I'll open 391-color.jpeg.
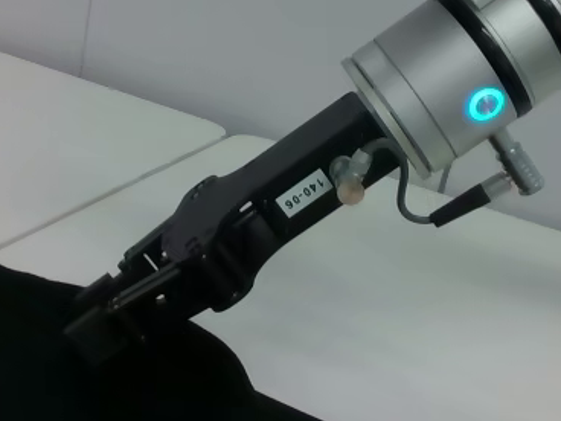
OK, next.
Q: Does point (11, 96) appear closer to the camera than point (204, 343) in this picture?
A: nope
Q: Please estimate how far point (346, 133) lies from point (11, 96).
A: Point (346, 133) and point (11, 96) are 505 millimeters apart.
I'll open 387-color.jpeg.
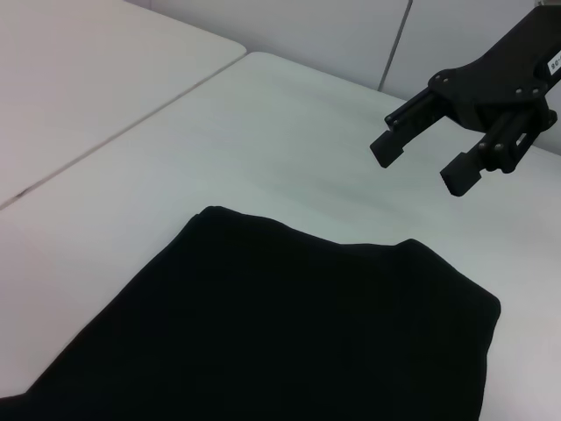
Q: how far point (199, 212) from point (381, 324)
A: The estimated distance from point (381, 324) to point (199, 212) is 181 millimeters.
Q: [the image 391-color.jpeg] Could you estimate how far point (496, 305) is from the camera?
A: Measured from the camera, point (496, 305) is 644 millimeters away.
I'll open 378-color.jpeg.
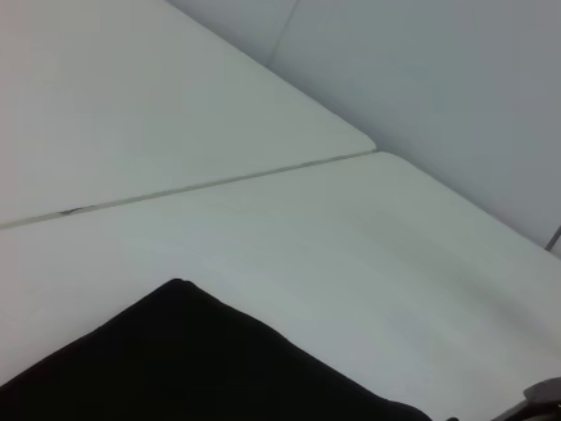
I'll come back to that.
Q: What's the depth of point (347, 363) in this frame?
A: The camera's distance to point (347, 363) comes out to 469 millimeters.
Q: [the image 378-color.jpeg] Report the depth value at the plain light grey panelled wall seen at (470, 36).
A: The estimated depth of the plain light grey panelled wall seen at (470, 36) from the camera is 832 millimeters.
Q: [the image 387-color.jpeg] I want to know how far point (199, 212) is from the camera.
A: The scene depth at point (199, 212) is 463 millimeters.
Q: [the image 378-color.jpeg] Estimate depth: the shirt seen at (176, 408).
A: From the look of it, the shirt seen at (176, 408) is 361 millimeters from the camera.
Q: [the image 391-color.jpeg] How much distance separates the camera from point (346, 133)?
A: Seen from the camera, point (346, 133) lies at a depth of 413 millimeters.
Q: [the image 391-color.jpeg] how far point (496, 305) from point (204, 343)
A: Between point (496, 305) and point (204, 343), the distance is 241 millimeters.
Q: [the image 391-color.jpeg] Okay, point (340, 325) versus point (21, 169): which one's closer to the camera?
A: From the camera's viewpoint, the closer of point (340, 325) and point (21, 169) is point (340, 325).
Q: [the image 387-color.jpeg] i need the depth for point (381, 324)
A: Along the camera's viewing axis, point (381, 324) is 388 millimeters out.
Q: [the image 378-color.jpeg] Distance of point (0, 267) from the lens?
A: Point (0, 267) is at a depth of 398 millimeters.
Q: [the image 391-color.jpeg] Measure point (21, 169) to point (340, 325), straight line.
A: The actual distance between point (21, 169) and point (340, 325) is close to 273 millimeters.
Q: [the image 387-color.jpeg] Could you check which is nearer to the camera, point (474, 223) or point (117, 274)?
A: Looking at point (474, 223) and point (117, 274), the camera sits closer to point (117, 274).
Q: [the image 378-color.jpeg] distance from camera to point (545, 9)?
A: The range from the camera to point (545, 9) is 792 millimeters.
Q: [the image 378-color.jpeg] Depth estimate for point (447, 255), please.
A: The depth of point (447, 255) is 687 millimeters.
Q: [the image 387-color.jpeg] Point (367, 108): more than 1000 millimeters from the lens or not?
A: nope
